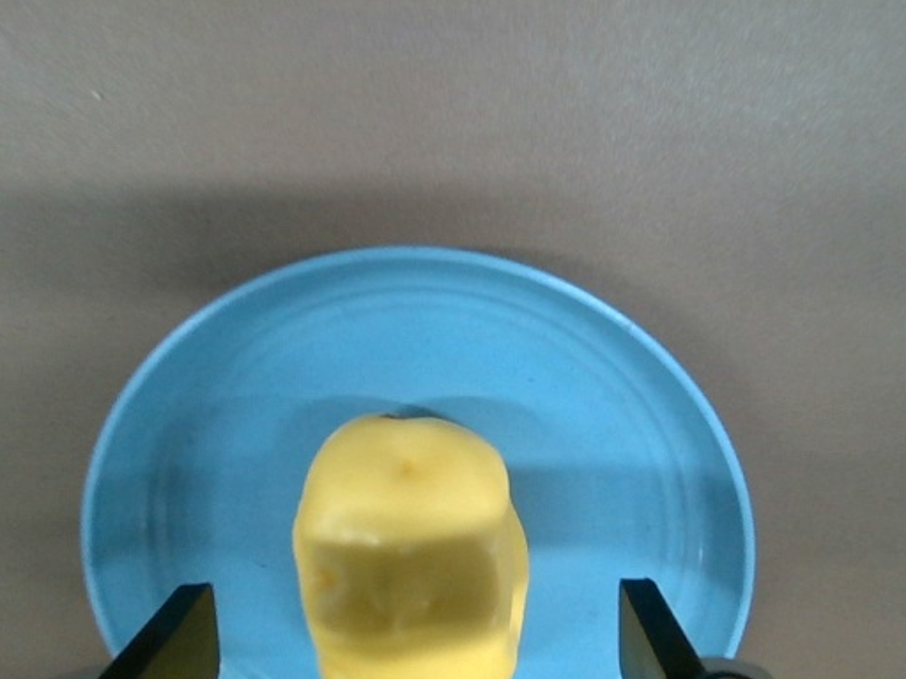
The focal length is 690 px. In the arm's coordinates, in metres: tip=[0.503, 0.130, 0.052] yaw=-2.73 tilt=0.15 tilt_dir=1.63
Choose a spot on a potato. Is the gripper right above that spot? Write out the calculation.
Potato: at (411, 577)
Spot straight below the gripper: (425, 563)
Error right in the picture ≈ -0.004 m
Error up in the picture ≈ -0.004 m
Picture right, in the arm's axes = (cos(yaw), sin(yaw)) = (cos(-2.73), sin(-2.73)) = (-0.916, -0.400)
Picture up, in the arm's axes = (-sin(yaw), cos(yaw)) = (0.400, -0.916)
Move = error right * picture right + error up * picture up = -0.004 * (-0.916, -0.400) + (-0.004) * (0.400, -0.916) = (0.002, 0.005) m
New position = tip + move = (0.503, 0.130) + (0.002, 0.005) = (0.505, 0.135) m
Length of the move = sqrt(0.002^2 + 0.005^2) = 0.005 m
Lined up (within 0.02 m)? 0.005 < 0.02, so yes
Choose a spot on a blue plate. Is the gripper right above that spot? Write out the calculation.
Blue plate: at (600, 404)
Spot straight below the gripper: (425, 563)
Error right in the picture ≈ 0.051 m
Error up in the picture ≈ 0.030 m
Picture right, in the arm's axes = (cos(yaw), sin(yaw)) = (cos(-2.73), sin(-2.73)) = (-0.916, -0.400)
Picture up, in the arm's axes = (-sin(yaw), cos(yaw)) = (0.400, -0.916)
Move = error right * picture right + error up * picture up = 0.051 * (-0.916, -0.400) + 0.030 * (0.400, -0.916) = (-0.035, -0.048) m
New position = tip + move = (0.503, 0.130) + (-0.035, -0.048) = (0.468, 0.082) m
Length of the move = sqrt((-0.035)^2 + (-0.048)^2) = 0.059 m
Lined up (within 0.02 m)? 0.059 >= 0.02, so no
